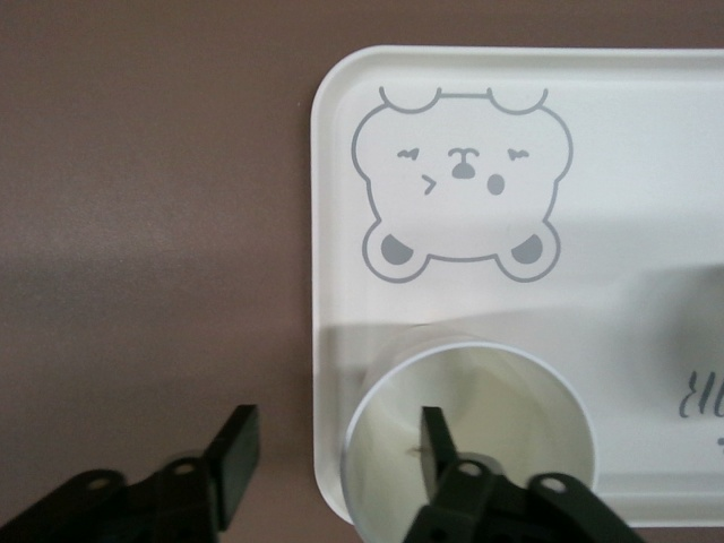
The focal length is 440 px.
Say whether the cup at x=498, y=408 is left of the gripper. no
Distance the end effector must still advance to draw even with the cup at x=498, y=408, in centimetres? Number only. 3.7
